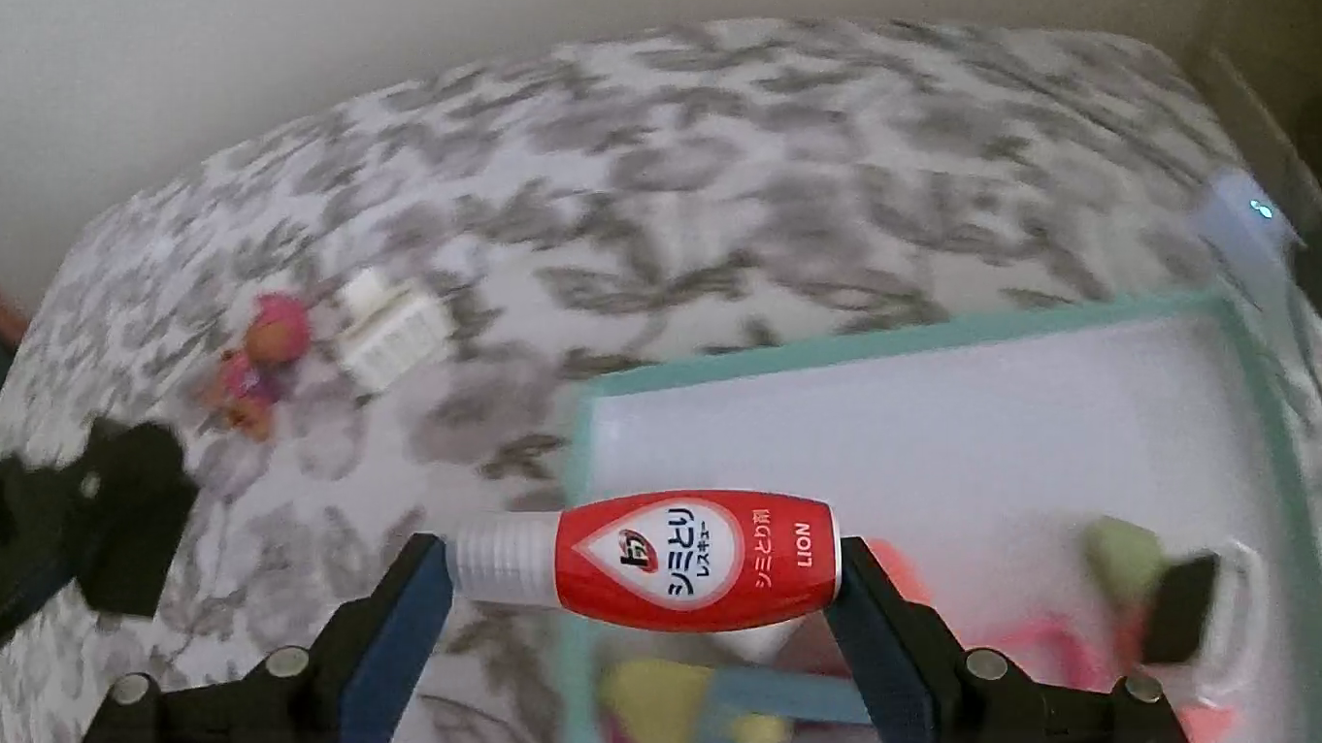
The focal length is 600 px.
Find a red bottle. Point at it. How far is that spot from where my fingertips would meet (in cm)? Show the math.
Where the fingertips would meet: pixel (635, 545), depth ~ 12.9 cm
Red bottle: pixel (665, 558), depth ~ 10.5 cm
Ahead = object depth - fingertip depth = 10.5 - 12.9 = -2.4 cm
Right of the fingertips ~ 0.5 cm
Down from the fingertips ~ -0.4 cm
Straight-line distance = sqrt(ahead**2 + right**2 + down**2) = sqrt((-2.4)**2 + 0.5**2 + (-0.4)**2) = 2.5 cm
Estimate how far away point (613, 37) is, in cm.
38.3
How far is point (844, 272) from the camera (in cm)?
24.6
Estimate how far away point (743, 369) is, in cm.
21.1
